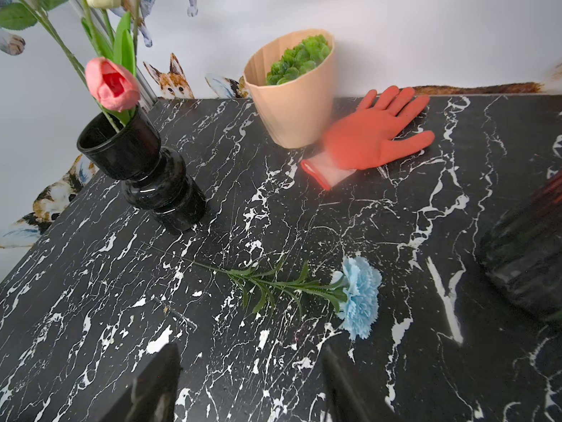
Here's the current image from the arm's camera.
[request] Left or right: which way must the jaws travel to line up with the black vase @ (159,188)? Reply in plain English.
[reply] In the photo, the black vase @ (159,188) is found to the left of the gripper.
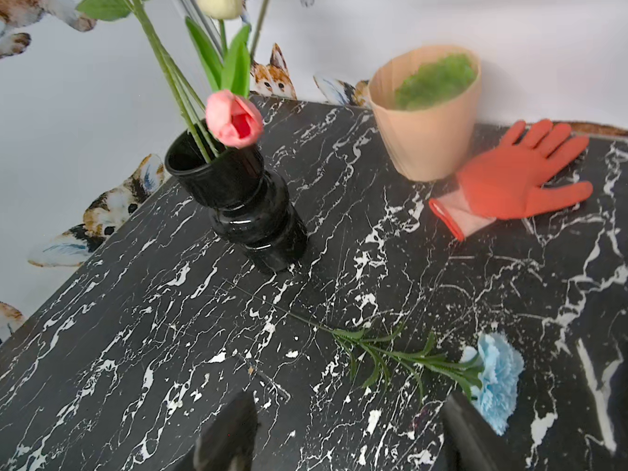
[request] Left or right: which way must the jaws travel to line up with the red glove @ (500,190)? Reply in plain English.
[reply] In the photo, the red glove @ (500,190) is found to the right of the gripper.
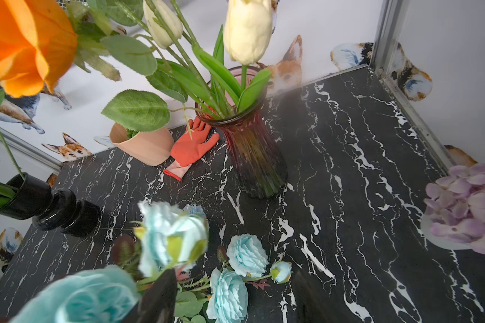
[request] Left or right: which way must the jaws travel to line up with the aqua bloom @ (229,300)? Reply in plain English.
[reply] In the photo, the aqua bloom @ (229,300) is found to the left of the gripper.
